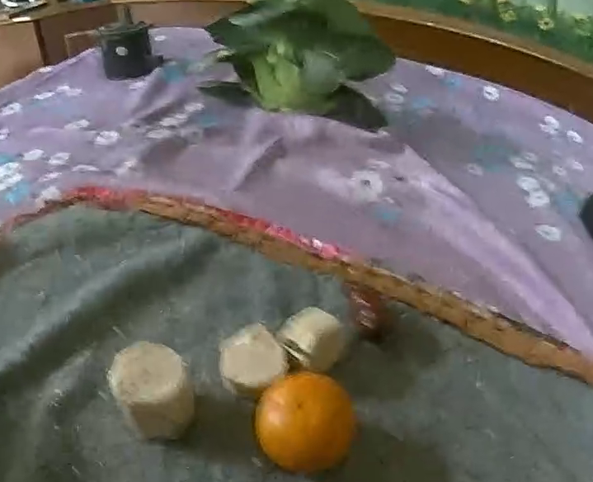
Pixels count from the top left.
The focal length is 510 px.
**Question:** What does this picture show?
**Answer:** It shows an orange fruit, three pale chunky pieces and a small dark red object on a grey-green cloth, with a leafy green vegetable on a purple floral cloth behind them.

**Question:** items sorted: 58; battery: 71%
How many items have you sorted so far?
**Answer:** I have sorted 58 items so far.

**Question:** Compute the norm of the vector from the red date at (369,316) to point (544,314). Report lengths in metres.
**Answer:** 0.109m

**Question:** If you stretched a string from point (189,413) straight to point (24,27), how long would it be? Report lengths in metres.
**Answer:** 1.594m

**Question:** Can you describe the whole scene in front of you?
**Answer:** A grey-green cloth in the foreground holds a round orange fruit, three pale, roughly cylindrical pieces and a small dark red item. Beyond its red and brown edge is a purple cloth with white and blue flowers, where a leafy green vegetable and a small dark pot-like object sit. Brown wooden surfaces and a green patterned area are visible at the back.

